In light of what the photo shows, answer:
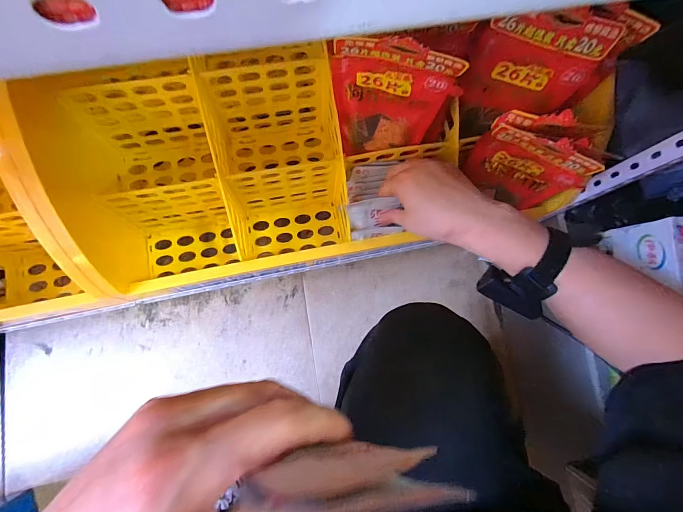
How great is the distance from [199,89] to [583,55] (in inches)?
16.00

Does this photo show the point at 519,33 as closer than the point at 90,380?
Yes

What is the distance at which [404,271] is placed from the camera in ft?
2.437

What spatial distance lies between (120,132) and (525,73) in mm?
496

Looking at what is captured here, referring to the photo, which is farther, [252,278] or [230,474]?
[252,278]

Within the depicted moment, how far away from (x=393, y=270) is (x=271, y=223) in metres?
0.315

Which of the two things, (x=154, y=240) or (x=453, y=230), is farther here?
(x=154, y=240)

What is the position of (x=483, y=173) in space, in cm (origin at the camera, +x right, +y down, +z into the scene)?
(19.6, -11.4, 46.9)

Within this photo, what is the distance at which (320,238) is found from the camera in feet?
1.769

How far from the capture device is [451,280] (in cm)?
77.0

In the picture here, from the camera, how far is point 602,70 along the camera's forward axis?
36.1 cm

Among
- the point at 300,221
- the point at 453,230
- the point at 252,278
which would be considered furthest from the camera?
the point at 300,221

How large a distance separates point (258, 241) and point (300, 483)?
1.405ft

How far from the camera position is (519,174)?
0.445m

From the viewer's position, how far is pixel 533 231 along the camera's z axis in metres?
0.337

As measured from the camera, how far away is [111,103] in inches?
15.29

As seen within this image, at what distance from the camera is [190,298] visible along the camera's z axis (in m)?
0.694

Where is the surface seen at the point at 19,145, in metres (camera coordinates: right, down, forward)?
(-0.296, -0.101, 0.306)

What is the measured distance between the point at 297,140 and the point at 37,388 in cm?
67.6

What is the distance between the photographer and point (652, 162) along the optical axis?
373 mm

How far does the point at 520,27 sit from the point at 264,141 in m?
0.339

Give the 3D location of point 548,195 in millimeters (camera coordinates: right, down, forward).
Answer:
(277, -82, 455)

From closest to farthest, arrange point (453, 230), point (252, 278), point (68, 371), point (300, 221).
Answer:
point (453, 230)
point (252, 278)
point (300, 221)
point (68, 371)
